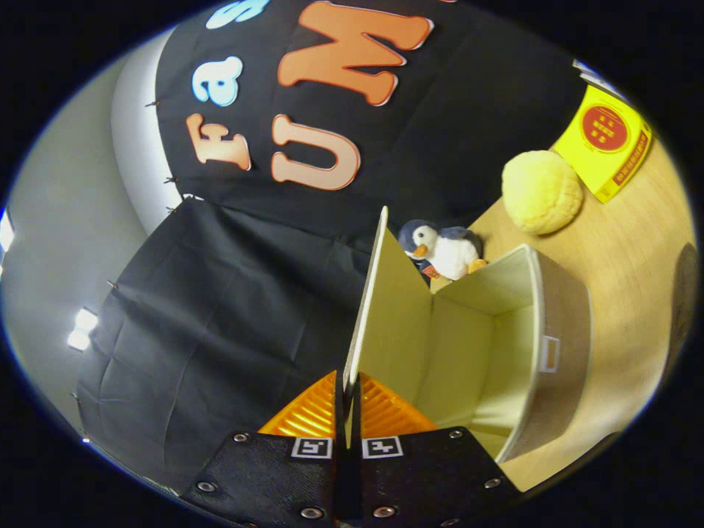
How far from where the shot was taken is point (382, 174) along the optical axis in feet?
2.31

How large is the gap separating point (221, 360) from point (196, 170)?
99.1cm

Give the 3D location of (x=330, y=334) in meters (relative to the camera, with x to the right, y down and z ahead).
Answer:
(-0.082, 0.306, 0.881)

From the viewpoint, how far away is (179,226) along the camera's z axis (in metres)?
1.06

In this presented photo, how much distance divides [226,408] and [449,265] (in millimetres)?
920

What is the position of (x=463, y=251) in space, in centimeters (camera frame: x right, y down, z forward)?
(25.5, -3.6, 50.8)

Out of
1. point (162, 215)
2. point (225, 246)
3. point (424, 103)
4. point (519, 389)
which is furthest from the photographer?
point (162, 215)

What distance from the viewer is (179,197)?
1196mm

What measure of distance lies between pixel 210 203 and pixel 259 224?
39.4 cm

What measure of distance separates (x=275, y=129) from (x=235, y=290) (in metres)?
0.73

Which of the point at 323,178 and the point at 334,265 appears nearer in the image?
the point at 323,178

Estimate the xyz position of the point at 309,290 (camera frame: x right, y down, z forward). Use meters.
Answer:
(-0.173, 0.125, 0.968)

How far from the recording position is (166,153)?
0.81 metres

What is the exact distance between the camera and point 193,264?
95.7 cm

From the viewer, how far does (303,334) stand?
86.5 cm

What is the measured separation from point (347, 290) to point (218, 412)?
0.78 m

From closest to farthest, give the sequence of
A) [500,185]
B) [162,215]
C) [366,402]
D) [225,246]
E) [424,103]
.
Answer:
[366,402] → [424,103] → [500,185] → [225,246] → [162,215]

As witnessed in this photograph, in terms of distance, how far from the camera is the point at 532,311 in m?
0.30

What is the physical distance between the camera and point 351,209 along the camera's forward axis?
90.5 centimetres

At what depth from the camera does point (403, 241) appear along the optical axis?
0.55m

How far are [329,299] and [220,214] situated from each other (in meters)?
0.78

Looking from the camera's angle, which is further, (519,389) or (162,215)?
(162,215)

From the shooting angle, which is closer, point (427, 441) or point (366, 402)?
point (427, 441)
